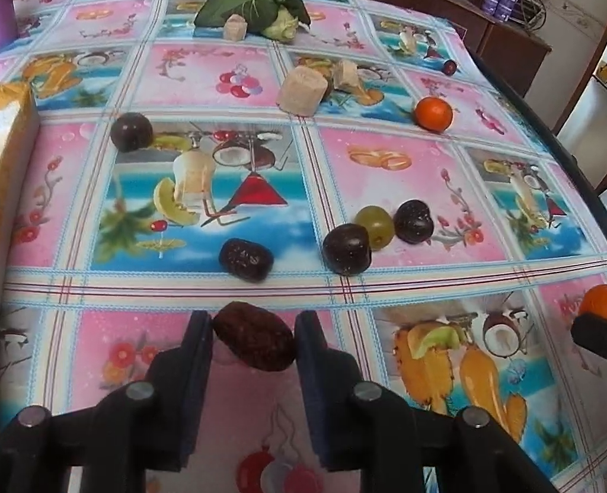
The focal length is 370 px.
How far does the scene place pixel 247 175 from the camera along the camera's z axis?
223 mm

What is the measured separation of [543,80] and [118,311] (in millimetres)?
1806

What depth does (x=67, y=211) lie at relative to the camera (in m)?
0.176

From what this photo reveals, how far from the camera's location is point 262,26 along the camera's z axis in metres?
0.350

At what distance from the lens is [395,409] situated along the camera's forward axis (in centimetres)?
7.6

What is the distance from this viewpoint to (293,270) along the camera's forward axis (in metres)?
0.189

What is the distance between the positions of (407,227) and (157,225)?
5.62 inches

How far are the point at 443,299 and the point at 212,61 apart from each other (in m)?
0.284

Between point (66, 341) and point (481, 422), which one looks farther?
point (66, 341)

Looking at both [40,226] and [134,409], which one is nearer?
[134,409]

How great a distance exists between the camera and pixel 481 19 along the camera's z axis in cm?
108.3

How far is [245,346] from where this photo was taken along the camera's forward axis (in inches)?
4.54

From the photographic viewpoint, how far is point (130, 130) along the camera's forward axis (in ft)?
0.662

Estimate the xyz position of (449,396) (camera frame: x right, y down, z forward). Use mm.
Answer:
(76, 76, 164)

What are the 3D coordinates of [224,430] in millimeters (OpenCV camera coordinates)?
(-30, 76, 134)

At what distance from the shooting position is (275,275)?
185 mm

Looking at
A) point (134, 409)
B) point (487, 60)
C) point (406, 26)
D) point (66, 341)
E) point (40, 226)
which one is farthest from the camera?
point (487, 60)

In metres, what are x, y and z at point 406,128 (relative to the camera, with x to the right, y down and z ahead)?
(0.093, -0.102, 0.302)

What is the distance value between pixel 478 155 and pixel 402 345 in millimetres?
218

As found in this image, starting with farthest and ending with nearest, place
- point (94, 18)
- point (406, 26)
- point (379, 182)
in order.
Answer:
point (406, 26)
point (94, 18)
point (379, 182)

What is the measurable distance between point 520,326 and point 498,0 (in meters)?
1.457

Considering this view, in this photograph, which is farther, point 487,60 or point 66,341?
point 487,60

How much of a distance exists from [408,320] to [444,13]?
1.420 meters
